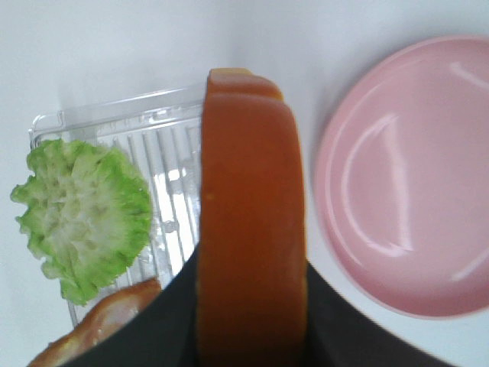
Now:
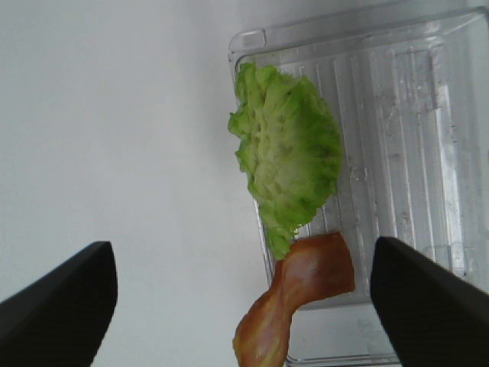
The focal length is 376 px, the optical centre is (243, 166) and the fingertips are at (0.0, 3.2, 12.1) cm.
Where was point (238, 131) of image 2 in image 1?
[27, 200]
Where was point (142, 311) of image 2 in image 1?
out of view
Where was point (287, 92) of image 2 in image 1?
[97, 161]
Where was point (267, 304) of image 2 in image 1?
[65, 345]
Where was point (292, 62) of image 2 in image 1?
[107, 134]
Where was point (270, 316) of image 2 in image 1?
[69, 356]
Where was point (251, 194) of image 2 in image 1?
[31, 252]
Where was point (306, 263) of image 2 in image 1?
[127, 309]
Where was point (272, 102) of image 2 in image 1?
[82, 170]
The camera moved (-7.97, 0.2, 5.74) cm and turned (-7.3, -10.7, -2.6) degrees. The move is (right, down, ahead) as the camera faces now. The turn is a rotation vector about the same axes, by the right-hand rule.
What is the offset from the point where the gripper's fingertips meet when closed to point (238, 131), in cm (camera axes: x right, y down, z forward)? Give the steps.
In image 1: (27, 200)
Lens distortion: small
With the camera's turn undone = (27, 200) rotated by (7.3, 10.7, 2.6) degrees = (112, 144)
Parallax in x = 112 - 238 = -126 px
Pixels from centre = 112 - 243 = -131 px
Depth = (focal length * move right - pixels from centre * move ahead) / parallax = (376 * (-7.97) - (-131) * 5.74) / (-126) = (-2996.72 - (-751.94)) / (-126) = -2244.78 / (-126) = 17.8 cm
Right of the camera = (x - centre x) * depth / focal length = (238 - 243) * 17.8 / 376 = -0.2 cm
Down from the camera = (y - centre y) * depth / focal length = (131 - 166) * 17.8 / 376 = -1.7 cm
Offset = (right, down, depth) - fingertips = (-0.2, -1.7, 17.8) - (0.0, 3.2, 12.1) = (-0.2, -4.9, 5.7) cm
Between the fingers? no
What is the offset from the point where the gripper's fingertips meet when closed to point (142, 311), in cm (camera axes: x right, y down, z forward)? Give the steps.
In image 1: out of view, so can't triangulate
Depth by eye: about 28.6 cm
Right of the camera: about -7.6 cm
Down from the camera: about 10.9 cm
Offset = (right, down, depth) - fingertips = (-7.6, 10.9, 28.6) - (0.0, 3.2, 12.1) = (-7.6, 7.7, 16.5) cm
Between the fingers? no
